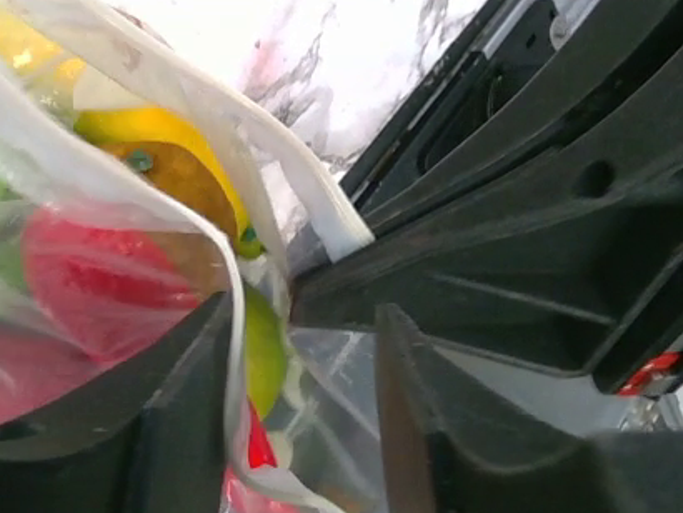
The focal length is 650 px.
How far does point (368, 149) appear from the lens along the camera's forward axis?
0.450 m

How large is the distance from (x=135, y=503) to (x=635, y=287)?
12.2 centimetres

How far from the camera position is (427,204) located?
6.15 inches

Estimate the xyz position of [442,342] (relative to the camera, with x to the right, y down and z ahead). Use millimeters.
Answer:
(27, 23, 173)

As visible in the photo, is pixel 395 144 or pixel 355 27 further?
pixel 395 144

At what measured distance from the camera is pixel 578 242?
0.510 feet

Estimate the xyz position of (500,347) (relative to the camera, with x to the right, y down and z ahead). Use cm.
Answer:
(4.2, 2.4, 17.4)

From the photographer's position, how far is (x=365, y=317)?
16.7 cm

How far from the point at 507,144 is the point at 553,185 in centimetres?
1.9

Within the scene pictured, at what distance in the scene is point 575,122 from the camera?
0.145 metres

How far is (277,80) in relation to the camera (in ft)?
1.279

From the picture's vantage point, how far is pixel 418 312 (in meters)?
0.168

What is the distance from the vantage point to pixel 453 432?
77 mm

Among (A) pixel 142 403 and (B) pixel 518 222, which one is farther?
(B) pixel 518 222

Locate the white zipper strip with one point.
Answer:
[44, 145]

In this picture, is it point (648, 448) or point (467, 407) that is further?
point (467, 407)

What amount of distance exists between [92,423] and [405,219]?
0.096 metres

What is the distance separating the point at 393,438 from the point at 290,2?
33.7cm
